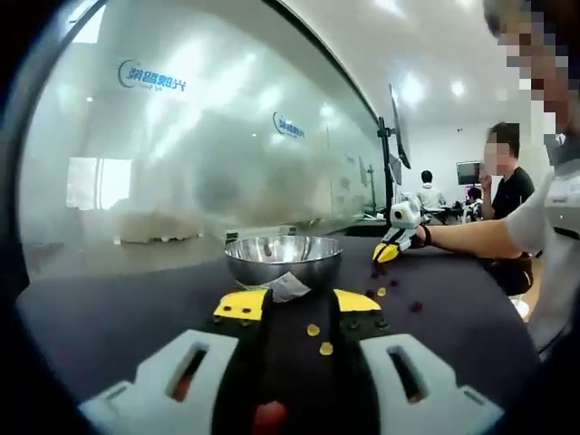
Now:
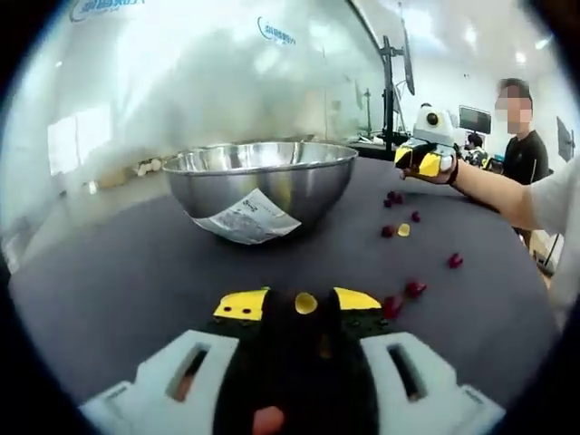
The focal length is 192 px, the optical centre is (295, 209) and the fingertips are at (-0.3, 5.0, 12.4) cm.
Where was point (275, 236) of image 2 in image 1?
[296, 297]
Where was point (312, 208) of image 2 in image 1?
[318, 281]
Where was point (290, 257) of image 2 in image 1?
[306, 311]
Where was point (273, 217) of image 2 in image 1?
[295, 285]
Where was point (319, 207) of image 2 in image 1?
[323, 279]
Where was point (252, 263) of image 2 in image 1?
[281, 315]
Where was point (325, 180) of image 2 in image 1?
[326, 266]
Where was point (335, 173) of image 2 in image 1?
[332, 262]
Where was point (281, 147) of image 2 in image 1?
[297, 241]
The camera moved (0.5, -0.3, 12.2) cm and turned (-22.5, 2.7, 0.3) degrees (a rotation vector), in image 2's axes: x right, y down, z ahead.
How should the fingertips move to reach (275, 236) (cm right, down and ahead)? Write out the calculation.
Same point in image 1: (296, 297)
Lens distortion: too large to triangulate
Depth ≈ 15.4 cm
Right of the camera = (x - centre x) · depth / focal length = (275 - 295) · 15.4 / 192 = -1.6 cm
Down from the camera = (y - centre y) · depth / focal length = (236 - 209) · 15.4 / 192 = 2.2 cm
Offset = (right, down, depth) - fingertips = (-1.6, 2.2, 15.4) - (-0.3, 5.0, 12.4) = (-1.3, -2.8, 3.0) cm
Between the fingers? no
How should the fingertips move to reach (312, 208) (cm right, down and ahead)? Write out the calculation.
Same point in image 1: (318, 281)
Lens distortion: small
With the camera's turn undone = (318, 281) rotated by (22.5, -2.7, -0.3) degrees = (308, 202)
Shift in y = 202 - 208 = -6 px, too small to triangulate
Depth ≈ 14.3 cm
Right of the camera = (x - centre x) · depth / focal length = (312 - 295) · 14.3 / 192 = 1.3 cm
Down from the camera = (y - centre y) · depth / focal length = (208 - 209) · 14.3 / 192 = -0.1 cm
Offset = (right, down, depth) - fingertips = (1.3, -0.1, 14.3) - (-0.3, 5.0, 12.4) = (1.6, -5.1, 1.9) cm
Between the fingers? no
